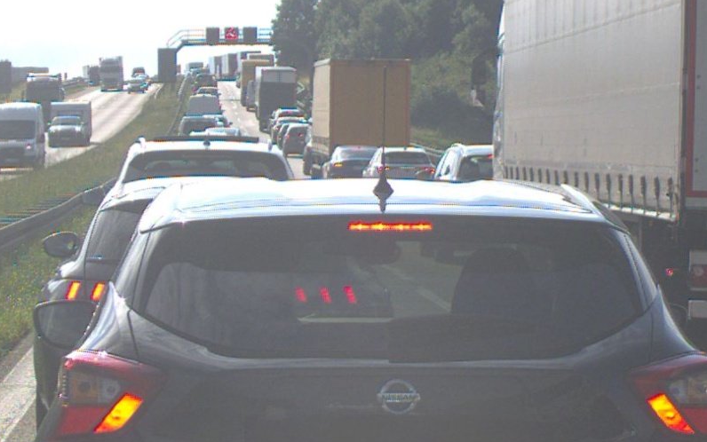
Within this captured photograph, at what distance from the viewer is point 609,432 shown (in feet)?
22.1

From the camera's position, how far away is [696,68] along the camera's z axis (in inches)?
897

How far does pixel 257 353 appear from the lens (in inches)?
265

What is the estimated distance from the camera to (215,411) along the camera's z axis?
22.0ft

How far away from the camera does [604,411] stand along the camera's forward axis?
6.75m

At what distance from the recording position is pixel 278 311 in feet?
22.1

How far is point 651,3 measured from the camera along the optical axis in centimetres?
2539

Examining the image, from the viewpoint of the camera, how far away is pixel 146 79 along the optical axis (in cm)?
689

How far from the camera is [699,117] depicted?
2243cm
